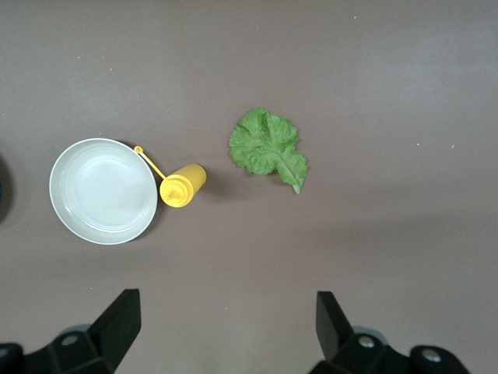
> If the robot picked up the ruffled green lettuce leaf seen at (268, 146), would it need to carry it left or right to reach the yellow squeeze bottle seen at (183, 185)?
left
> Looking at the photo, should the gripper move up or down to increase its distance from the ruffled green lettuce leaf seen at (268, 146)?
down
